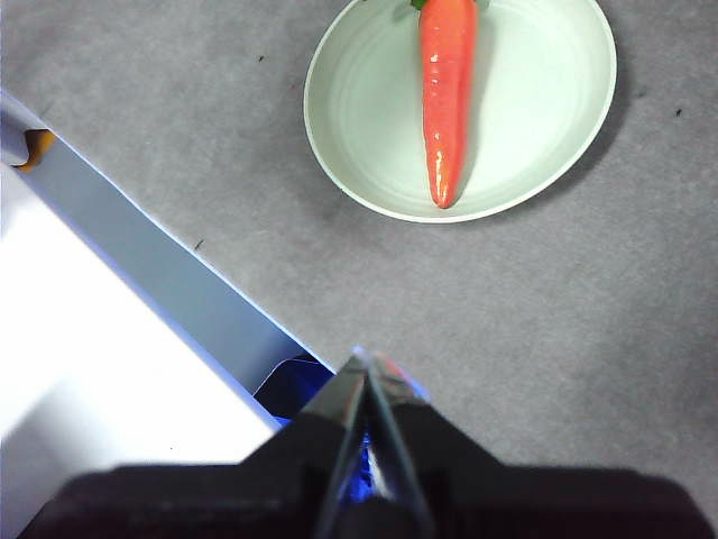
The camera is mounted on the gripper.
Estimate the distance from the camera to the spot at pixel (356, 79). Measure in centimeters. Return JSON.
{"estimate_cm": 37}

Need the closer of the spot at pixel (94, 38) and the spot at pixel (473, 90) to the camera. Return JSON.
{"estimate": "spot at pixel (473, 90)"}

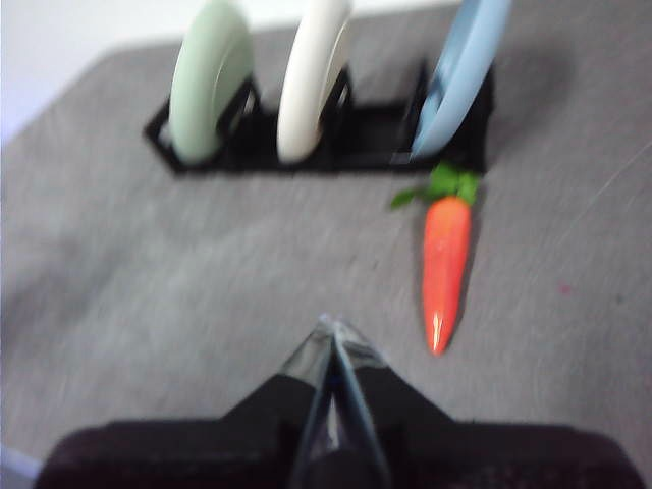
Estimate the distance from the camera to the spot at pixel (602, 216). Measure in centimeters. Return JSON.
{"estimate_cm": 39}

Need the closer of the spot at pixel (146, 261) and the spot at pixel (453, 379) to the camera. Return JSON.
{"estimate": "spot at pixel (453, 379)"}

